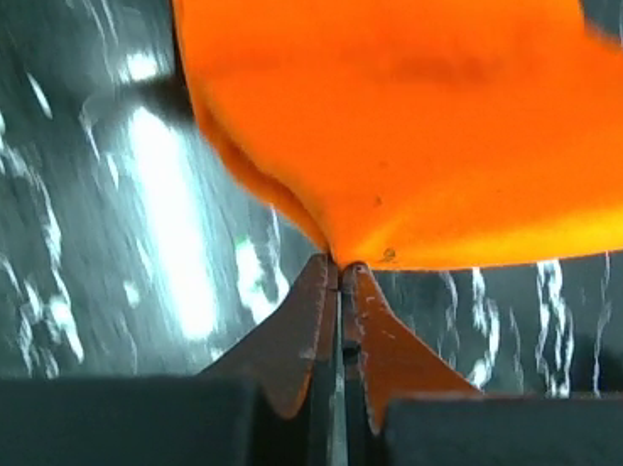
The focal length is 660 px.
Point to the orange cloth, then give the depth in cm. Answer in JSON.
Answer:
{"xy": [399, 31], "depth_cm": 29.0}

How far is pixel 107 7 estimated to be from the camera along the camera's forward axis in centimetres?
26.8

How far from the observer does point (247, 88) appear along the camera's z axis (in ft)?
0.87

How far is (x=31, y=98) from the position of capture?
0.877 feet

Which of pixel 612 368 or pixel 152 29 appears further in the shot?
pixel 612 368

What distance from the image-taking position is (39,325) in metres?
0.29

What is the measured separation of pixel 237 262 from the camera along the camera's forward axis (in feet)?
1.06

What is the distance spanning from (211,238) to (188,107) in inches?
2.48

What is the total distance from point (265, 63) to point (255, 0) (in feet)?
0.09

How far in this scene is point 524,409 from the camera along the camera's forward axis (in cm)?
3.3

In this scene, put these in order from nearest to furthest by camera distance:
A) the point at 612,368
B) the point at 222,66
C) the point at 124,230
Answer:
the point at 222,66 < the point at 124,230 < the point at 612,368

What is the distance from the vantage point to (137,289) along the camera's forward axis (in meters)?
0.31

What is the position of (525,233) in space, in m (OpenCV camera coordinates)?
(0.058, 0.000, 0.174)

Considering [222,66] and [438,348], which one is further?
[438,348]

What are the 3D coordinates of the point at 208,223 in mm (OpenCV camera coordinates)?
(-48, -5, 311)

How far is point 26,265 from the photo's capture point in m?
0.29

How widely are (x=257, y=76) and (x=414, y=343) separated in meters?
0.20
